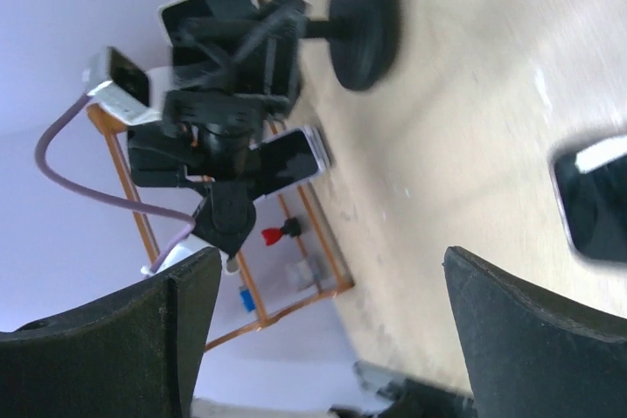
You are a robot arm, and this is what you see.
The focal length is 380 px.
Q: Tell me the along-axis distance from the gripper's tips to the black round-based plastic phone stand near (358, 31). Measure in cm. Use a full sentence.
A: Moving straight along its axis, the tool tip reaches the level of the black round-based plastic phone stand after 24.0 cm.
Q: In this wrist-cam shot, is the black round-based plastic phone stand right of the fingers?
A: yes
